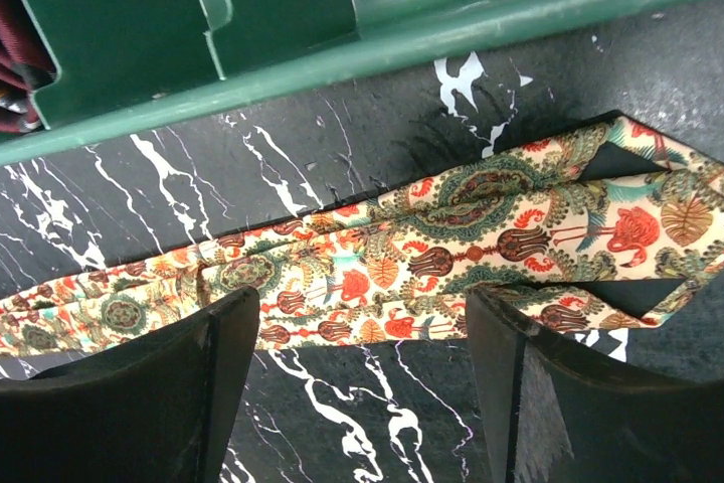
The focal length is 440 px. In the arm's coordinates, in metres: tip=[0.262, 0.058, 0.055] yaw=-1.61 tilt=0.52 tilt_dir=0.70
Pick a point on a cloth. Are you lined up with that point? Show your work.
Cloth: at (362, 271)
Where the gripper would land: (392, 251)
Offset right in the image ~ -0.014 m
Offset up in the image ~ -0.013 m
Image right, in the arm's axes = (cos(yaw), sin(yaw)) = (cos(-1.61), sin(-1.61)) = (-0.039, -0.999)
Image up, in the arm's axes = (-sin(yaw), cos(yaw)) = (0.999, -0.039)
Move = offset right * image right + offset up * image up = -0.014 * (-0.039, -0.999) + (-0.013) * (0.999, -0.039) = (-0.012, 0.014) m
Goal = tip + move = (0.262, 0.058) + (-0.012, 0.014) = (0.250, 0.072) m
Length of the move = sqrt((-0.012)**2 + 0.014**2) = 0.018 m
Lined up (within 0.02 m)? 0.018 < 0.02, so yes
